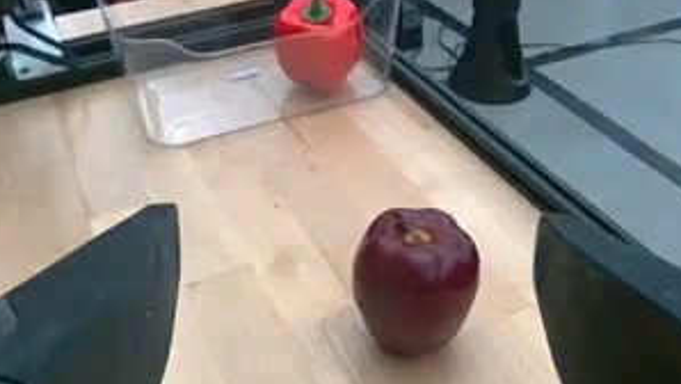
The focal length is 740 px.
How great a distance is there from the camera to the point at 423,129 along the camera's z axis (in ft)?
2.09

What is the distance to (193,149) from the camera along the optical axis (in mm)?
623

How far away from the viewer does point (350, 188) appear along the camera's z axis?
57.6 centimetres

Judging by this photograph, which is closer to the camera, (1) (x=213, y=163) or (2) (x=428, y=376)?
(2) (x=428, y=376)

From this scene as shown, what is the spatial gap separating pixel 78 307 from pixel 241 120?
22.78 inches

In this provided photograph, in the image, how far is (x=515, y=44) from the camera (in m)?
2.27

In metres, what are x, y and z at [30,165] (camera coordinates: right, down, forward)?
(-0.257, -0.022, 0.605)

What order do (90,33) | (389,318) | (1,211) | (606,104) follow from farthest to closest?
(606,104) > (90,33) > (1,211) > (389,318)

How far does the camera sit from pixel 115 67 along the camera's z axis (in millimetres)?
716

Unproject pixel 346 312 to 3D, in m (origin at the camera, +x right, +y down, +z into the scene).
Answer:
(0.003, 0.073, 0.475)

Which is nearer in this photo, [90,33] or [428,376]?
[428,376]

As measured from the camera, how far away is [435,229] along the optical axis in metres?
0.41

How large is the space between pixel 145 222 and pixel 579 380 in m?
0.06

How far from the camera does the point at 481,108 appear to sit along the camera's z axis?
228.1cm

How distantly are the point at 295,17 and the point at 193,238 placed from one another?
0.749 ft

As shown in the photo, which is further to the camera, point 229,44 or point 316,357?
point 229,44

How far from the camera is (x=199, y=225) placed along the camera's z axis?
0.54 m

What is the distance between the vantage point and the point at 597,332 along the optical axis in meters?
0.09

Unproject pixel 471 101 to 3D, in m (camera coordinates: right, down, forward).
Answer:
(0.404, -0.284, 2.317)

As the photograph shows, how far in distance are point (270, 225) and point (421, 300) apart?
0.556 ft

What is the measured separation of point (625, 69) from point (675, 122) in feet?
1.07

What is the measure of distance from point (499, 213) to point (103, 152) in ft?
1.07

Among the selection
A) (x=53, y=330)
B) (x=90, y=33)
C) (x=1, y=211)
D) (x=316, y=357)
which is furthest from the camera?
(x=90, y=33)
